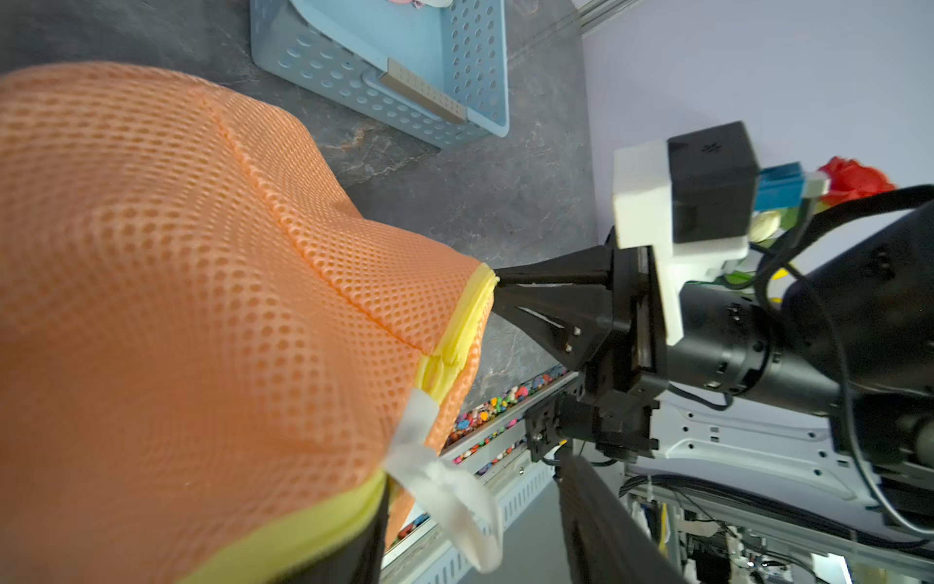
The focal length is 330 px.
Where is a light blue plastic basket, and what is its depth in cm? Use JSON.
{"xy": [329, 45], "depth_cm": 20.5}
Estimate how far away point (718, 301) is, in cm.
16.4
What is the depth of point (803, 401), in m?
0.160
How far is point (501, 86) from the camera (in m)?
0.328
